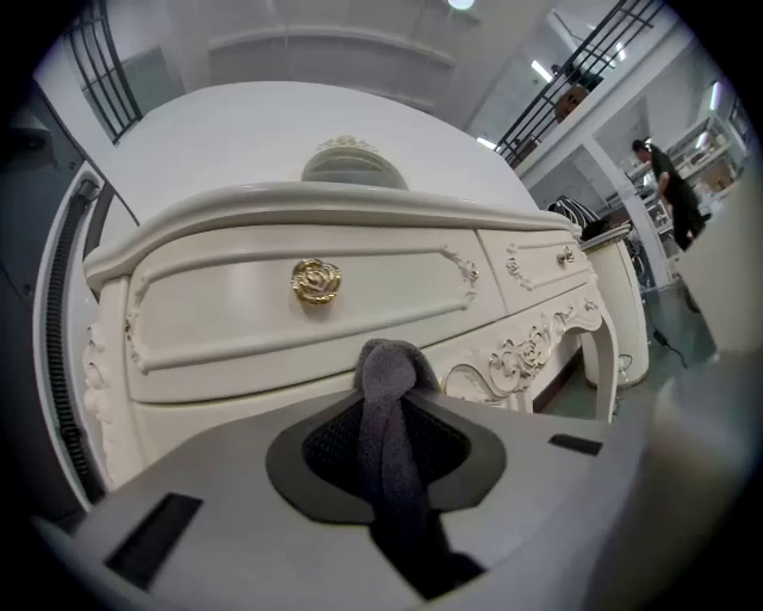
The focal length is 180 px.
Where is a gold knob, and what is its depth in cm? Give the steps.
Position in the image: (316, 281)
Endpoints: (291, 281), (340, 281)
Apparent size = 340 - 291 = 49 px
True size ≈ 2.9 cm
Distance from the camera = focal length · true size / apparent size = 180 · 2.9 / 49 = 10.7 cm
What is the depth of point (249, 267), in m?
0.106
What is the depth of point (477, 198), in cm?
89.0
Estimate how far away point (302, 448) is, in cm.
4.9
